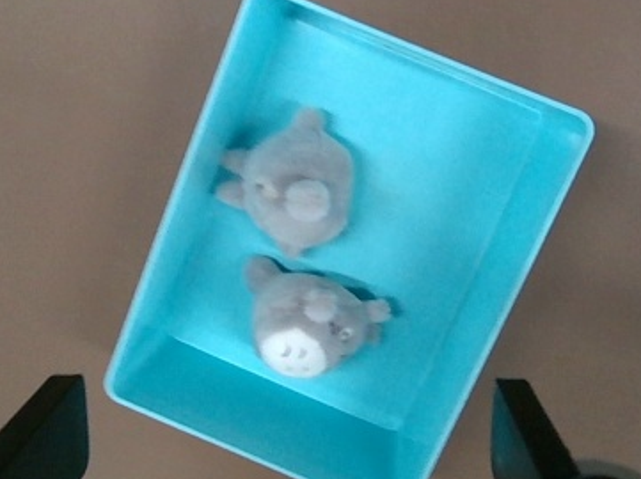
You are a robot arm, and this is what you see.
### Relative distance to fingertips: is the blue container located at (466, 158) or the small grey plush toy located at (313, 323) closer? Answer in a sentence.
Measured against the blue container located at (466, 158) and the small grey plush toy located at (313, 323), the gripper tips sit closer to the small grey plush toy.

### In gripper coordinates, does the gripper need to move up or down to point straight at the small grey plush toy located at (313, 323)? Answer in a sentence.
In gripper coordinates, pointing straight at the small grey plush toy located at (313, 323) requires the gripper to move down.

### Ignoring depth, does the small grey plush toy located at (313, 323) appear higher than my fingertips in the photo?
Yes.

